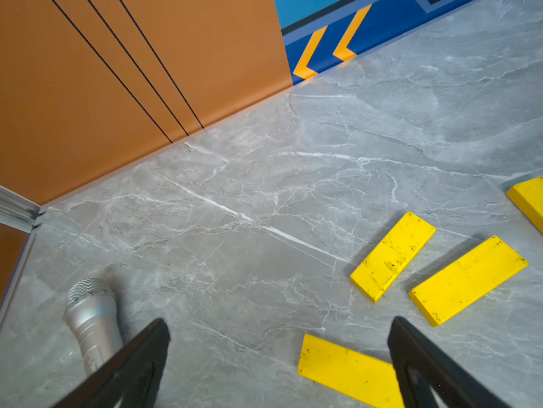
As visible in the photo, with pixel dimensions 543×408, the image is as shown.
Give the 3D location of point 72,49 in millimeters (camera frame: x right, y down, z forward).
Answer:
(-289, -211, 339)

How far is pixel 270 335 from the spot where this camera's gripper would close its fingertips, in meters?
0.153

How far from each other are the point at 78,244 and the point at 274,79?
17.16 inches

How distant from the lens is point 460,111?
28.7cm

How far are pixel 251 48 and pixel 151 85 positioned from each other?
182mm

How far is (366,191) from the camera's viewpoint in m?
0.274

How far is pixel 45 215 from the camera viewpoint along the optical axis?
0.456 metres

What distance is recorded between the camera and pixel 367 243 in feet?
0.802

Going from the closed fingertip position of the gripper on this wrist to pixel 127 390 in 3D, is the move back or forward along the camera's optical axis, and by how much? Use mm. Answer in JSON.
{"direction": "back", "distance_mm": 24}

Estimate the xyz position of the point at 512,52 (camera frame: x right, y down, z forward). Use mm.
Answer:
(344, -201, 308)

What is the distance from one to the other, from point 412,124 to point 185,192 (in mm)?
347

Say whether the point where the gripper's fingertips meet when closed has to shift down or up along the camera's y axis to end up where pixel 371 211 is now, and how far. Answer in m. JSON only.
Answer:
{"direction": "up", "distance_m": 0.040}

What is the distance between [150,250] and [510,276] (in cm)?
40.0

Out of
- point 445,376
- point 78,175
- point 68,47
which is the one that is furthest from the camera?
point 78,175

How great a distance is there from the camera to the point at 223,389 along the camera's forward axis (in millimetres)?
222

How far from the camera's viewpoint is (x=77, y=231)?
1.329 ft

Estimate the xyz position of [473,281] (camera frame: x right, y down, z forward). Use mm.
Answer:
(171, 61, 188)

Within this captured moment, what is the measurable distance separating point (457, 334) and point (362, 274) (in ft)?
0.273

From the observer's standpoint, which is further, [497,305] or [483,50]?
[483,50]

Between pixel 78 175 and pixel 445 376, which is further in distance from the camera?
pixel 78 175

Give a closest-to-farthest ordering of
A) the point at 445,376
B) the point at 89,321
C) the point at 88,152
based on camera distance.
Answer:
1. the point at 445,376
2. the point at 89,321
3. the point at 88,152

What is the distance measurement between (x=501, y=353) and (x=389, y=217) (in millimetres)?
131

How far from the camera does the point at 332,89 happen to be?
0.386 m

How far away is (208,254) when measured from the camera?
0.986 ft

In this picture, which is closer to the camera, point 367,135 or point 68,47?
point 367,135

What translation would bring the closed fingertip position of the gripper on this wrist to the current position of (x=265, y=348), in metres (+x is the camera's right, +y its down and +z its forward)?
(-0.009, 0.083, 0.130)

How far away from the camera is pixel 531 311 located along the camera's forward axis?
0.178 metres
